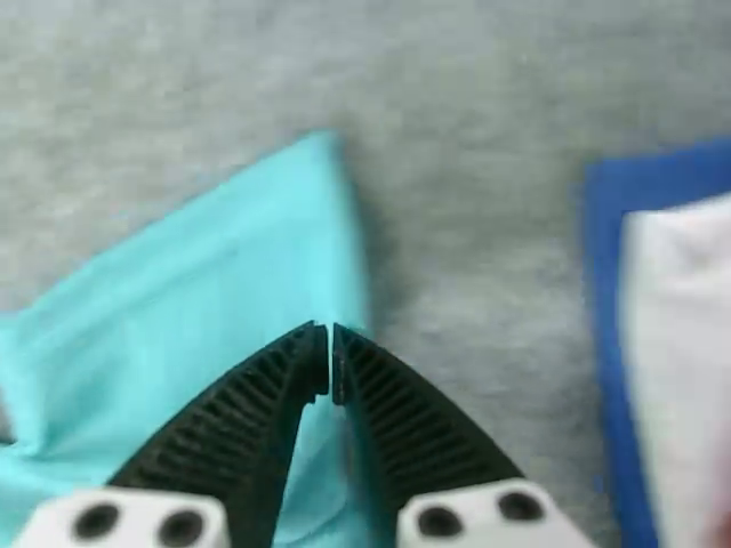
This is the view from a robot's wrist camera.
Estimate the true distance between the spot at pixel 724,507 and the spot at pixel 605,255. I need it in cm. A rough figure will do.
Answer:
~6 centimeters
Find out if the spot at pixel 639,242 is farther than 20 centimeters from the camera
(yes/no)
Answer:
no
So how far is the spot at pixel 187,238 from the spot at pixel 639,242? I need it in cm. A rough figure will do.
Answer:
~11 centimeters
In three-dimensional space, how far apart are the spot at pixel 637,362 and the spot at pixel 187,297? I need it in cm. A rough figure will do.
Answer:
~11 centimeters
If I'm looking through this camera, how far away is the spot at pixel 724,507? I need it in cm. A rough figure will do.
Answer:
~11 centimeters
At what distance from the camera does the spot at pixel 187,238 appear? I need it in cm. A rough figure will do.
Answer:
~13 centimeters
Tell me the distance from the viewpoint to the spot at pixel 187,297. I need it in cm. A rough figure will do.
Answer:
~13 centimeters
